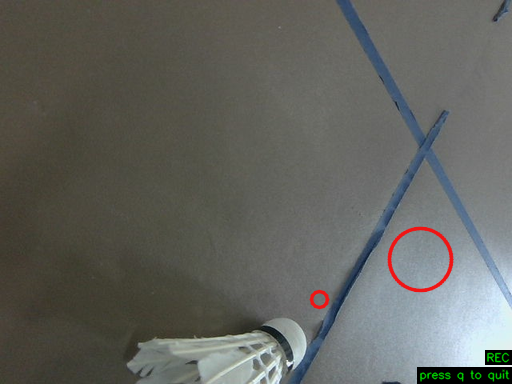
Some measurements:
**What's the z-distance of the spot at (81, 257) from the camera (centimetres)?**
about 15.4 cm

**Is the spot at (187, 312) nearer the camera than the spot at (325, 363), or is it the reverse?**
the spot at (187, 312)

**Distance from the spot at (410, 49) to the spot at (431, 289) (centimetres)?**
about 19.1 cm

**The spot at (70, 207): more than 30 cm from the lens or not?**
no

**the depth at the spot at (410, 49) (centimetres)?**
about 26.7 cm

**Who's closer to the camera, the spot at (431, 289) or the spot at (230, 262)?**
the spot at (230, 262)

